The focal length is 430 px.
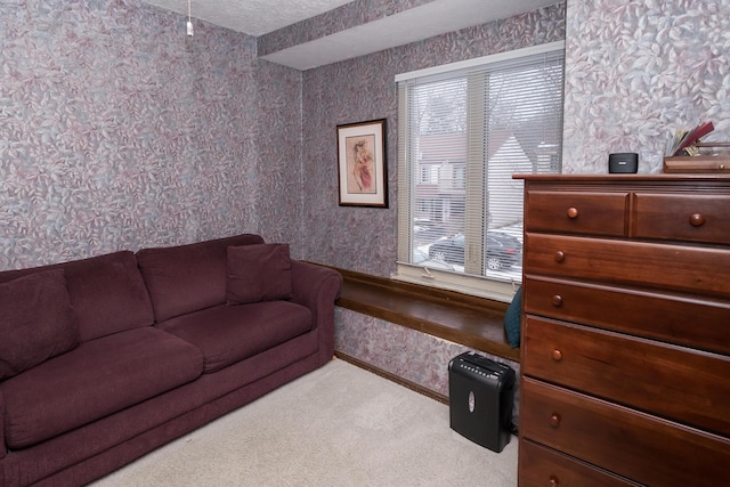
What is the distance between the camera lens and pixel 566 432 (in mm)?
1683

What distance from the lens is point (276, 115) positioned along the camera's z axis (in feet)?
13.1

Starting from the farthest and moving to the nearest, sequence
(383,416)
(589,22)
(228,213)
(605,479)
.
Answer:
(228,213), (383,416), (589,22), (605,479)

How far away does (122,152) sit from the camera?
3018mm

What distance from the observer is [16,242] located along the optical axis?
261 cm

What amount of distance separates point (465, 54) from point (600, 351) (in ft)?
7.37

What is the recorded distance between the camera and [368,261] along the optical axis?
382cm

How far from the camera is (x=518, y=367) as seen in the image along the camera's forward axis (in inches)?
91.9

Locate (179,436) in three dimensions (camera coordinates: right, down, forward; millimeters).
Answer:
(-1023, 1064, 2359)

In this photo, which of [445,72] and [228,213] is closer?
[445,72]

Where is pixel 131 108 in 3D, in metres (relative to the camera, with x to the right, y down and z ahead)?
(-1.66, -0.96, 3.04)

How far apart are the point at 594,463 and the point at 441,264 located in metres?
1.88

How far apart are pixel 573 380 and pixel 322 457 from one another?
129 centimetres

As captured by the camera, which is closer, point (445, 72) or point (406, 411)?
point (406, 411)

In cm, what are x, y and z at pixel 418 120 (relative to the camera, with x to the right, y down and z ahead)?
(42, -97, 336)

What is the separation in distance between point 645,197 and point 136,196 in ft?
10.2

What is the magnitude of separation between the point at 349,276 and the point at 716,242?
114 inches

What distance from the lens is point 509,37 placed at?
2.79 meters

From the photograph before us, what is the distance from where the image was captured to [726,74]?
1648 millimetres

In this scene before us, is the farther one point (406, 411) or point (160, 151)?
point (160, 151)

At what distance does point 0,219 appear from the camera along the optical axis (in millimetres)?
2539

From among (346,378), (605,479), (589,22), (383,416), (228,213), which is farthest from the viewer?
(228,213)

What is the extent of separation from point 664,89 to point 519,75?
1136 mm
